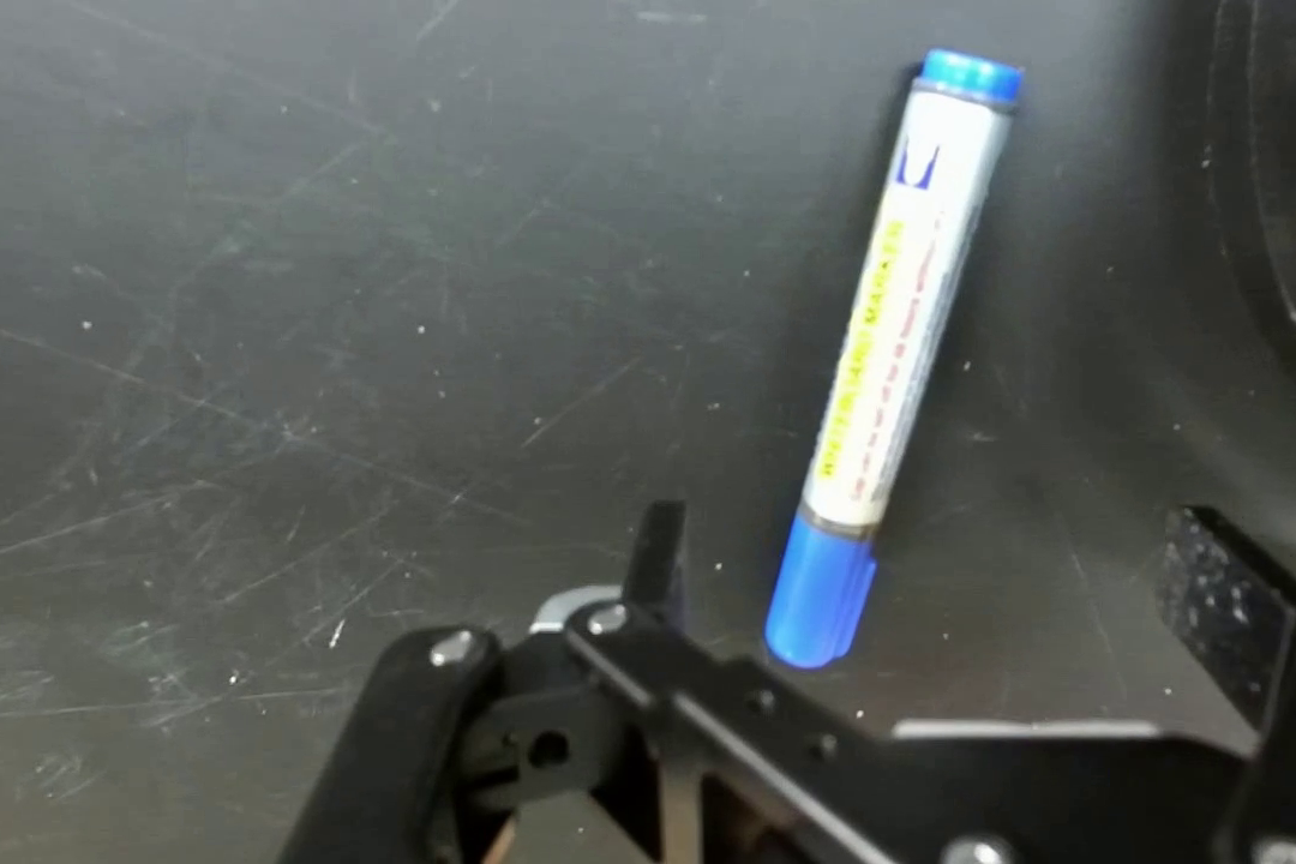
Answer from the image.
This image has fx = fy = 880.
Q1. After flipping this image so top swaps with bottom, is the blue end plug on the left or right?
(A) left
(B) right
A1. (B) right

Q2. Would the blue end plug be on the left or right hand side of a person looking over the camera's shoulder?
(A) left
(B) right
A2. (B) right

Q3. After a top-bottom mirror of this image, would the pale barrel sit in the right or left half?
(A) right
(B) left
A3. (A) right

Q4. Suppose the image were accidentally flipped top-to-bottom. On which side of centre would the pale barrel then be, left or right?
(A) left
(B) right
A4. (B) right

